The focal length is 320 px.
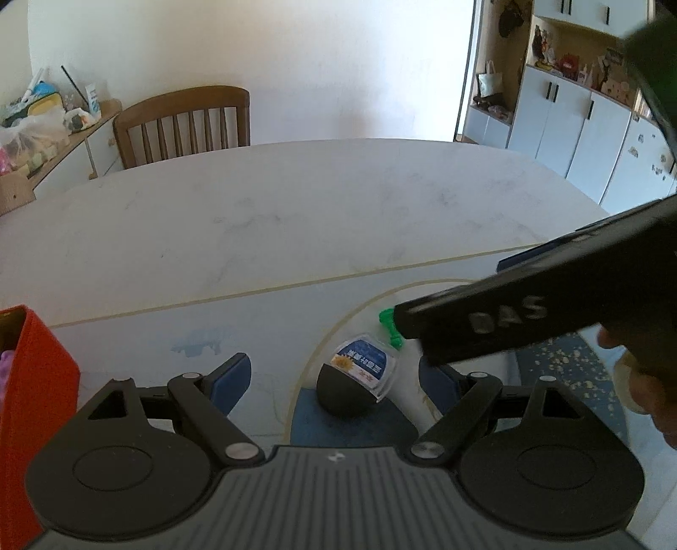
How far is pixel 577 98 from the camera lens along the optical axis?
4.433 ft

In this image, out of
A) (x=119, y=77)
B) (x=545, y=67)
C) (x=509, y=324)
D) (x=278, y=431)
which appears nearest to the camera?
(x=509, y=324)

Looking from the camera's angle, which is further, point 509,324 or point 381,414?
point 381,414

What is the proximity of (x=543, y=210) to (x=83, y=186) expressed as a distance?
2.239ft

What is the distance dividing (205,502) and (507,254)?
12.13 inches

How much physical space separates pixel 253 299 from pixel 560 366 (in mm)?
234

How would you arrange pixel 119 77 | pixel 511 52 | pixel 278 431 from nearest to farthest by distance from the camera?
pixel 278 431 < pixel 119 77 < pixel 511 52

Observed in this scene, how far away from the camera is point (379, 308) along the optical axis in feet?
0.728

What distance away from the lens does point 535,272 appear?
69mm

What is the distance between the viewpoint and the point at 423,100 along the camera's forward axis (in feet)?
3.486

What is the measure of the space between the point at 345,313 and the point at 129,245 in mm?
224

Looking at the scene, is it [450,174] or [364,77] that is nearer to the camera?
[450,174]

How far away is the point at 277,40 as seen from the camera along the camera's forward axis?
78.7cm

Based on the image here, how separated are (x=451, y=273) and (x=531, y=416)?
0.650 ft

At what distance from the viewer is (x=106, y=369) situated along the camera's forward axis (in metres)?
0.170

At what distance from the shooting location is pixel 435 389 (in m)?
0.116

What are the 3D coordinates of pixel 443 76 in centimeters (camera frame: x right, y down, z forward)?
(42.3, -80.6, 100.1)

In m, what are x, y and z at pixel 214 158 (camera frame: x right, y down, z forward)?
(-0.172, -0.176, 0.404)

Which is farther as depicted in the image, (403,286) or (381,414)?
(403,286)

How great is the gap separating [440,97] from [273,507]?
1.357m

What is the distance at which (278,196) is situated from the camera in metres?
0.326

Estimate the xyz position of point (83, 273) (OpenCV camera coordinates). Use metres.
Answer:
(-0.244, -0.008, 0.234)

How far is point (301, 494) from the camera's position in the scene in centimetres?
4.6
